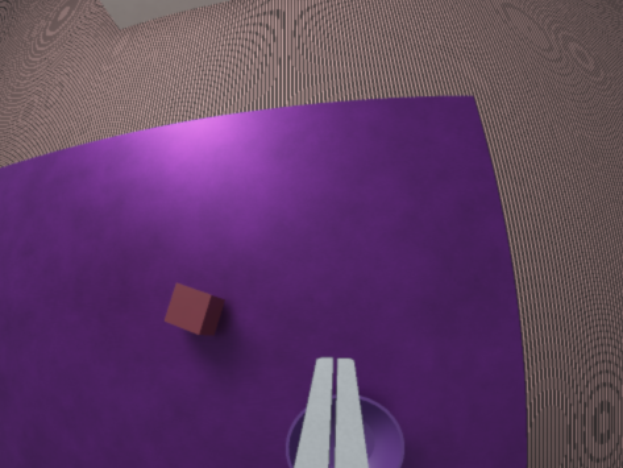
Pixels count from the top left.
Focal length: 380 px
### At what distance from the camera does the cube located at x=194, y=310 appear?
0.354 metres

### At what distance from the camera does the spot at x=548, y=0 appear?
1.631 metres

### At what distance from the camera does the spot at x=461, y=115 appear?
0.426 metres

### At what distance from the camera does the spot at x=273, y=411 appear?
0.357 metres

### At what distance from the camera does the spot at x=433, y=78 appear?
1.530 metres

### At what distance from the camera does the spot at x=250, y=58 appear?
1.670 metres

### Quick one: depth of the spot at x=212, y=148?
0.450 metres

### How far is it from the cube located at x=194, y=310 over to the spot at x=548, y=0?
2.455 metres

